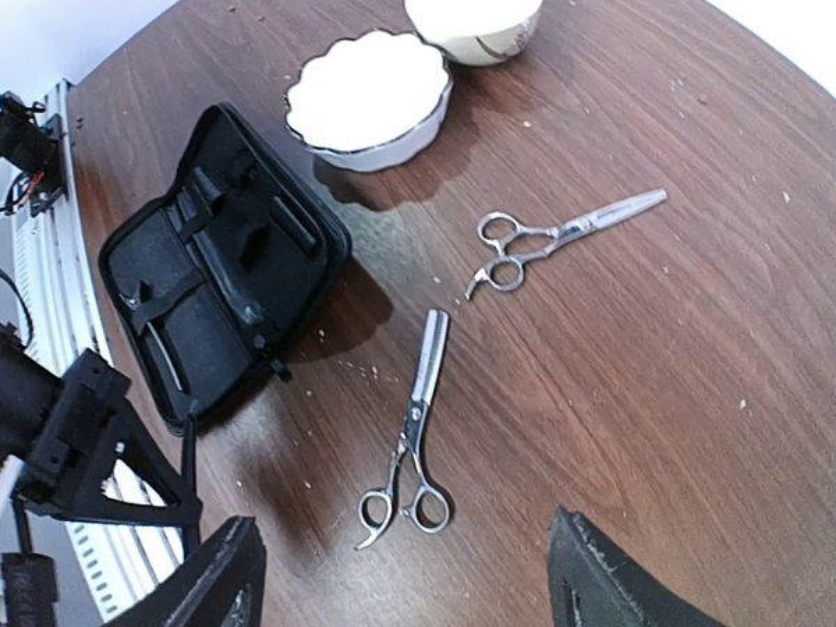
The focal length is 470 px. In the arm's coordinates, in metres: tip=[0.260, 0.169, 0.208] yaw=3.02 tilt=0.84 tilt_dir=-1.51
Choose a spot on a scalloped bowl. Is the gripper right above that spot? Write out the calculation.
Scalloped bowl: at (367, 103)
Where the gripper would land: (470, 500)
Error right in the picture ≈ -0.055 m
Error up in the picture ≈ 0.285 m
Picture right, in the arm's axes = (cos(yaw), sin(yaw)) = (cos(3.02), sin(3.02)) = (-0.993, 0.121)
Picture up, in the arm's axes = (-sin(yaw), cos(yaw)) = (-0.121, -0.993)
Move = error right × picture right + error up × picture up = -0.055 × (-0.993, 0.121) + 0.285 × (-0.121, -0.993) = (0.020, -0.290) m
New position = tip + move = (0.260, 0.169) + (0.020, -0.290) = (0.280, -0.121) m
Length of the move = √(0.020² + (-0.290)²) = 0.291 m
Lined up (within 0.02 m)? 0.291 ≥ 0.02, so no
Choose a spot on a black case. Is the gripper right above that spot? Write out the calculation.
Black case: at (237, 254)
Where the gripper would land: (470, 500)
Error right in the picture ≈ -0.166 m
Error up in the picture ≈ 0.181 m
Picture right, in the arm's axes = (cos(yaw), sin(yaw)) = (cos(3.02), sin(3.02)) = (-0.993, 0.121)
Picture up, in the arm's axes = (-sin(yaw), cos(yaw)) = (-0.121, -0.993)
Move = error right × picture right + error up × picture up = -0.166 × (-0.993, 0.121) + 0.181 × (-0.121, -0.993) = (0.143, -0.200) m
New position = tip + move = (0.260, 0.169) + (0.143, -0.200) = (0.403, -0.031) m
Length of the move = √(0.143² + (-0.200)²) = 0.246 m
Lined up (within 0.02 m)? 0.246 ≥ 0.02, so no
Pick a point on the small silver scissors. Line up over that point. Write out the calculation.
Small silver scissors: at (617, 212)
Where the gripper would land: (470, 500)
Error right in the picture ≈ 0.121 m
Error up in the picture ≈ 0.186 m
Picture right, in the arm's axes = (cos(yaw), sin(yaw)) = (cos(3.02), sin(3.02)) = (-0.993, 0.121)
Picture up, in the arm's axes = (-sin(yaw), cos(yaw)) = (-0.121, -0.993)
Move = error right × picture right + error up × picture up = 0.121 × (-0.993, 0.121) + 0.186 × (-0.121, -0.993) = (-0.143, -0.170) m
New position = tip + move = (0.260, 0.169) + (-0.143, -0.170) = (0.117, -0.001) m
Length of the move = √((-0.143)² + (-0.170)²) = 0.222 m
Lined up before the move (within 0.02 m)? 0.222 ≥ 0.02, so no
